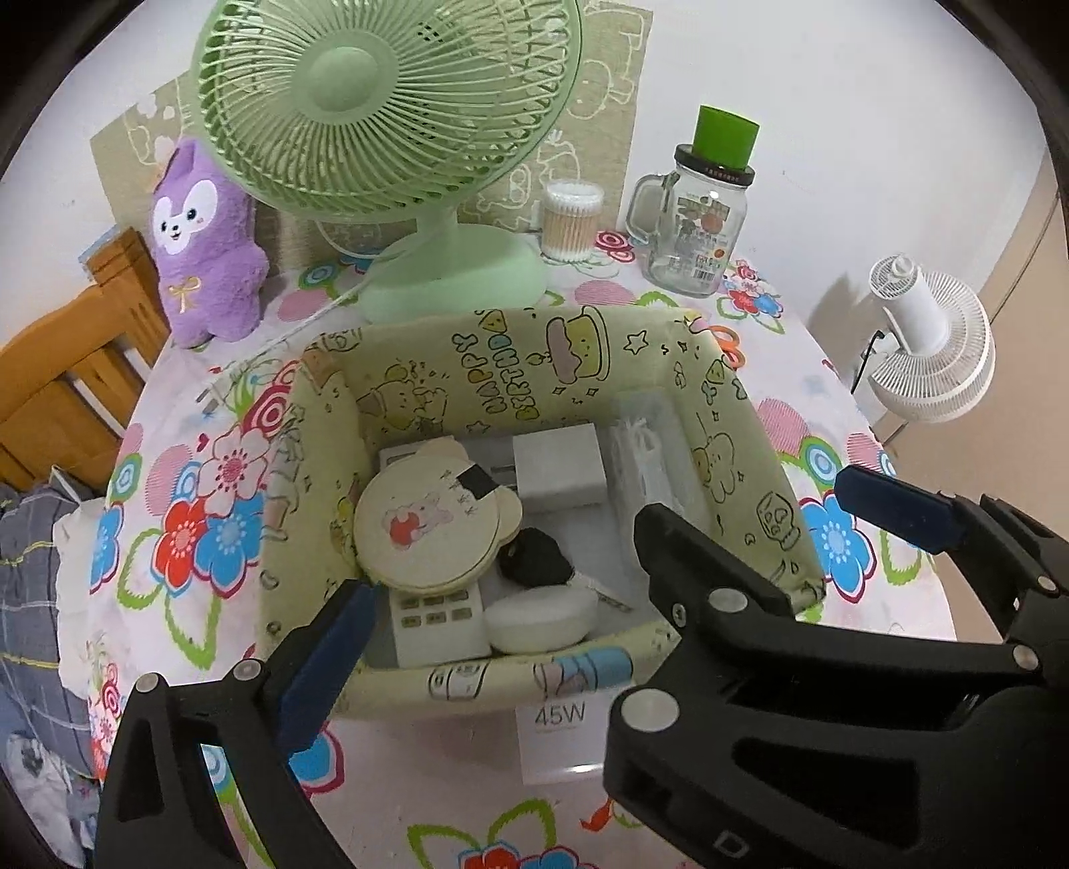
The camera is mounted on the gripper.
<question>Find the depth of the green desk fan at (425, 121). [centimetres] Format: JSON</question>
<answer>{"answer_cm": 13.4}</answer>
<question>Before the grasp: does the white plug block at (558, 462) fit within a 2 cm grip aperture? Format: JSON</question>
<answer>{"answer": false}</answer>
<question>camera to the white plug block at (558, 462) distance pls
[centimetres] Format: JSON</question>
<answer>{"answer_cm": 21.1}</answer>
